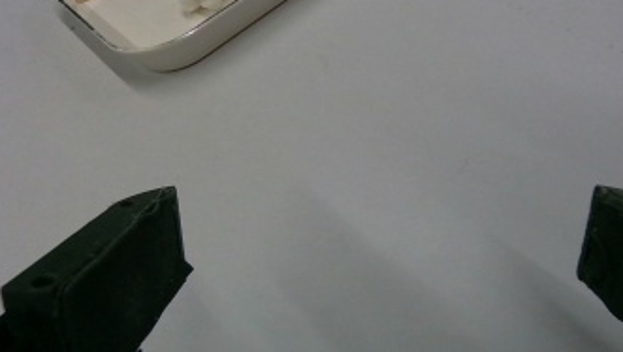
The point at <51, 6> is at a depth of 26.9 centimeters.
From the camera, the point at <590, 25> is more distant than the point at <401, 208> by 2.7 centimeters.
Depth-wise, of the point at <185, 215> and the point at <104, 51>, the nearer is the point at <185, 215>.
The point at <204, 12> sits 22.1 centimeters from the camera.
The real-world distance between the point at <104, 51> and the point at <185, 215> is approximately 12.8 centimeters.
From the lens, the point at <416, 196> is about 13.0 centimeters away.
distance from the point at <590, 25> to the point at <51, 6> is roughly 30.3 centimeters
